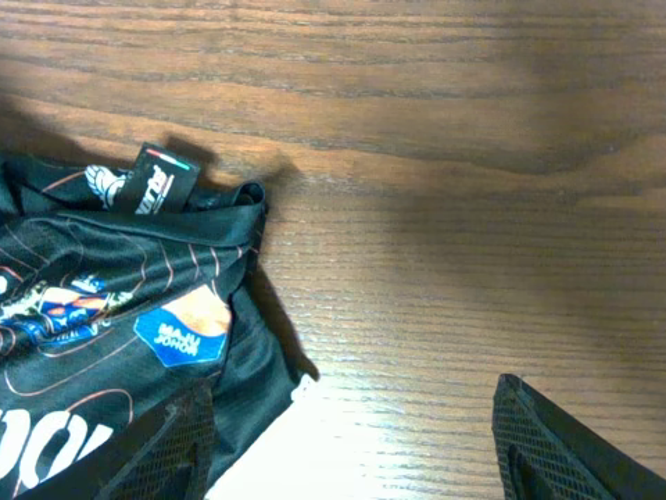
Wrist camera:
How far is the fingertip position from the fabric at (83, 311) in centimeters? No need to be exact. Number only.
14

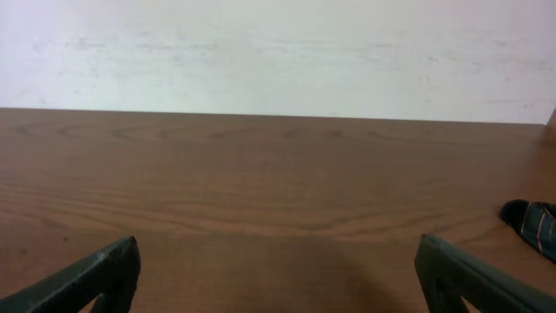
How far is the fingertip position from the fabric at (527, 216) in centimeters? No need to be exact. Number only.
37

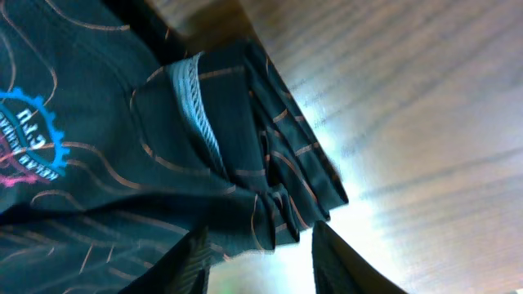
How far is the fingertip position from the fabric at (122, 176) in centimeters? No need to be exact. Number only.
7

